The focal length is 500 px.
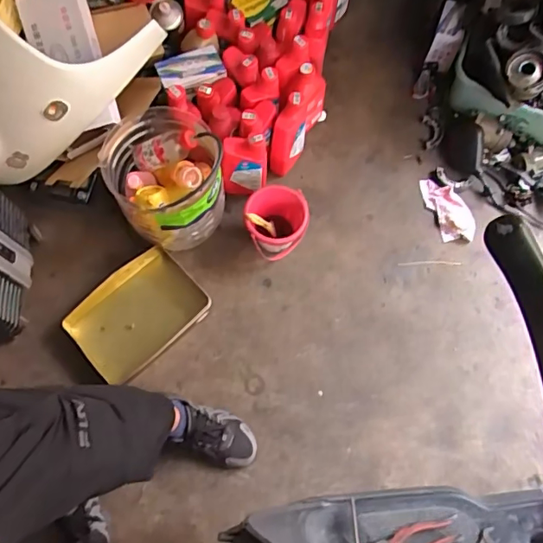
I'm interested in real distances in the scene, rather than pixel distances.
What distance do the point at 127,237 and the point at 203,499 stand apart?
665 millimetres

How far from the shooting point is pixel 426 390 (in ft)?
4.043

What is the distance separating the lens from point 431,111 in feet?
4.823

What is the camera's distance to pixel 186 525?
3.684 ft

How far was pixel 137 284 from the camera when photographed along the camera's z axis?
1279 millimetres

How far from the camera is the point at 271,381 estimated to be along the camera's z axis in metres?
1.228

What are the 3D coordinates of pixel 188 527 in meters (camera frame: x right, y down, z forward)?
(-0.184, 0.570, 1.121)

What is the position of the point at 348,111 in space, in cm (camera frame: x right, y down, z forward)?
(23.3, -48.2, 151.1)

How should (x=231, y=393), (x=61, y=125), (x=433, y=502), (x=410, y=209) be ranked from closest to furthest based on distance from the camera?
(x=433, y=502), (x=61, y=125), (x=231, y=393), (x=410, y=209)

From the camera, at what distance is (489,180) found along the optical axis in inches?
54.10

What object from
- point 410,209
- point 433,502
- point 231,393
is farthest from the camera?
point 410,209

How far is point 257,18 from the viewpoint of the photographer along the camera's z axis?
135.7cm

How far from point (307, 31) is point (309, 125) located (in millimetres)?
241

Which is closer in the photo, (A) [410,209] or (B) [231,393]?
(B) [231,393]

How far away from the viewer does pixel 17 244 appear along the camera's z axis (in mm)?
1186

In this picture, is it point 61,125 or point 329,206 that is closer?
point 61,125

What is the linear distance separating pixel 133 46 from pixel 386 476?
1.108m

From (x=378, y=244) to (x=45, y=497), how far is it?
105.1 cm

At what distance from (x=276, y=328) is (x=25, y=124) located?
0.740m

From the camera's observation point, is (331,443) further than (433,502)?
Yes

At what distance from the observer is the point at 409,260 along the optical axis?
1349 mm

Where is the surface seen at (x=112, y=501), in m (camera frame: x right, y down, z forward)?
(-0.360, 0.521, 1.141)

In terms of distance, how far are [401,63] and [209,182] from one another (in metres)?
0.854
